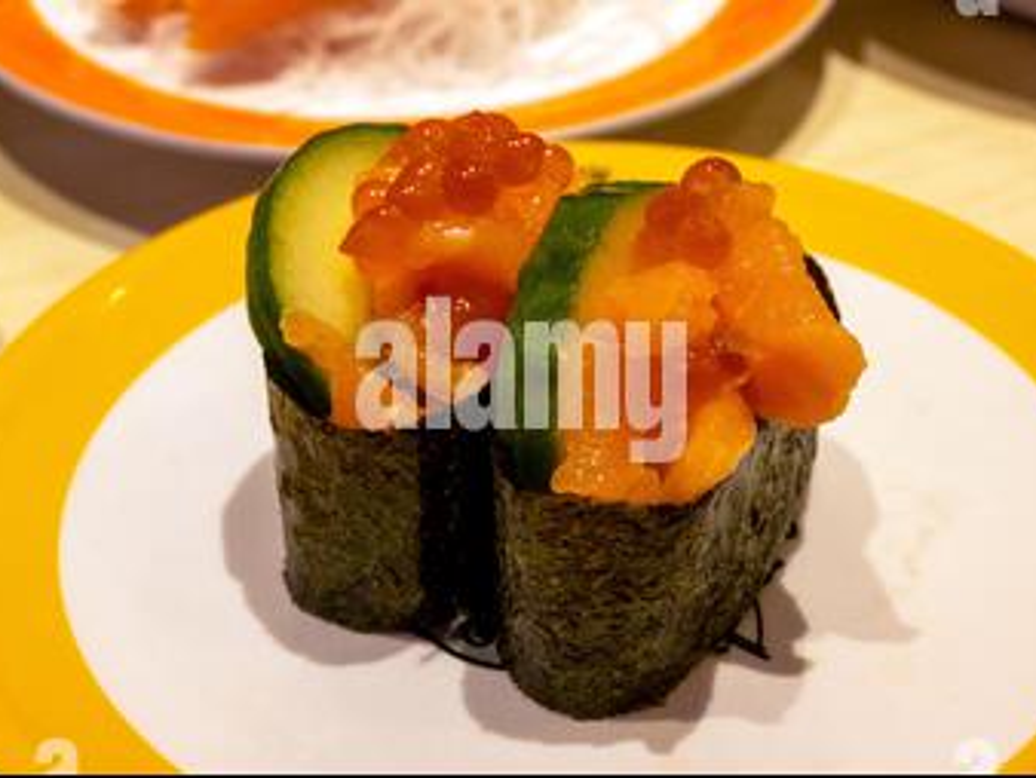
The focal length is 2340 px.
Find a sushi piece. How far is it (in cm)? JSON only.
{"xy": [691, 509], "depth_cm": 23.7}
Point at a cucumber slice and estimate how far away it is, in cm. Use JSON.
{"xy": [556, 301], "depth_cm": 23.5}
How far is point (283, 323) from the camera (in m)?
0.245
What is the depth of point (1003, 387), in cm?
28.4
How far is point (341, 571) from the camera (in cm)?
26.1
